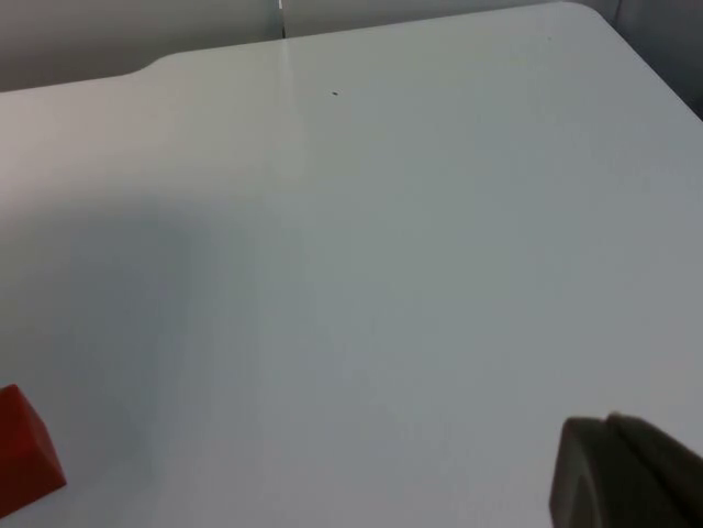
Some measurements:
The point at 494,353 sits 46 centimeters from the camera.
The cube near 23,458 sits 37 centimeters from the camera.
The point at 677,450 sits 10 centimeters from the camera.
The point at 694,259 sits 52 centimeters from the camera.
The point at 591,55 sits 71 centimeters from the camera.
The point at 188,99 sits 67 centimeters from the camera.
